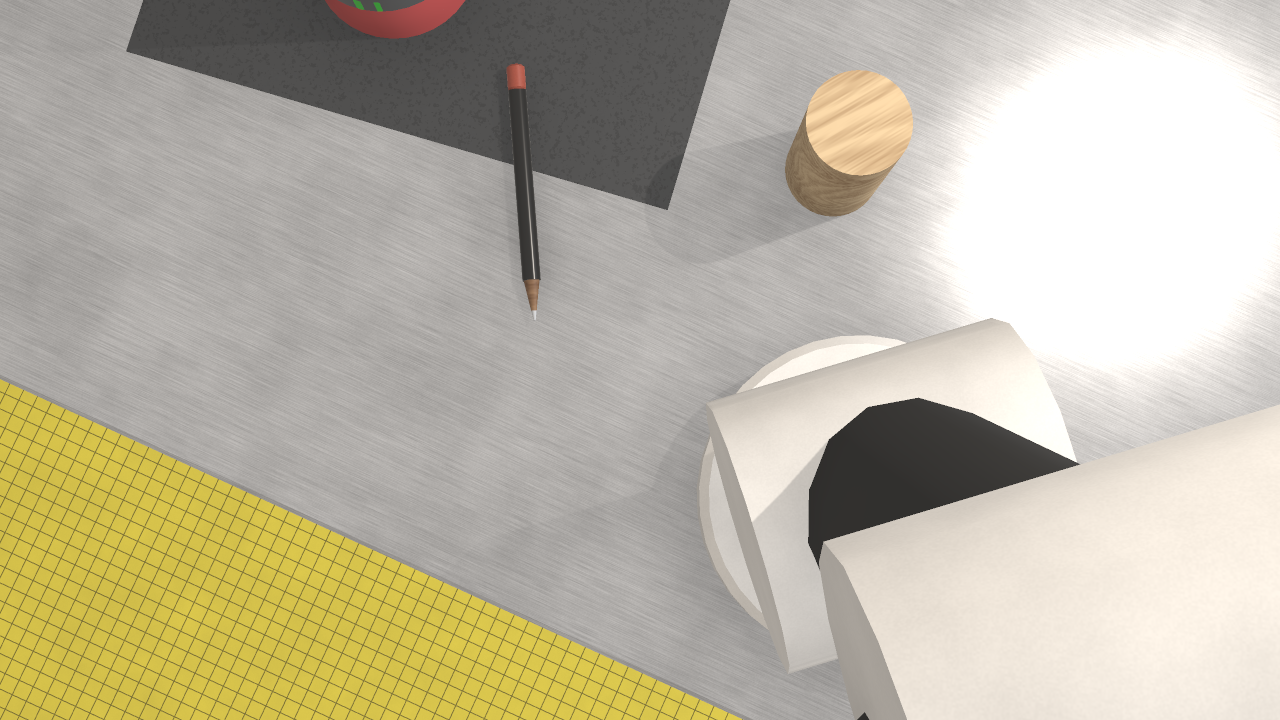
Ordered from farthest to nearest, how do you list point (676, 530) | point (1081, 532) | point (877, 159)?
1. point (676, 530)
2. point (877, 159)
3. point (1081, 532)

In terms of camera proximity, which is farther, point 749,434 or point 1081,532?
point 749,434

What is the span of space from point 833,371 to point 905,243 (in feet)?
0.495

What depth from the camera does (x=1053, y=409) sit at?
563 mm

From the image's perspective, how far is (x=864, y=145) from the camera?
646mm

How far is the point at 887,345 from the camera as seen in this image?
2.273 ft

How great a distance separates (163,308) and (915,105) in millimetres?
354

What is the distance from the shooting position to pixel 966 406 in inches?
22.36

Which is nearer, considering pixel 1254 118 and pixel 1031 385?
pixel 1031 385

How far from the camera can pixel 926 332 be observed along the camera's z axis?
728 millimetres

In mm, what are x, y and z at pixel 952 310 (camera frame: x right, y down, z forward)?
(141, -22, 729)

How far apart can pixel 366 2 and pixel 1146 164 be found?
357 millimetres

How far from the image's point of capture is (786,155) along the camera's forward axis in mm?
736

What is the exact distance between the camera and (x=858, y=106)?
25.49 inches

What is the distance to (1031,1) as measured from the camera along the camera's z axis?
74.3cm

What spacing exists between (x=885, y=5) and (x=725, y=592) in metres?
0.278

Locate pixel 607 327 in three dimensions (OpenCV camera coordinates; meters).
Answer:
(-0.015, -0.015, 0.728)
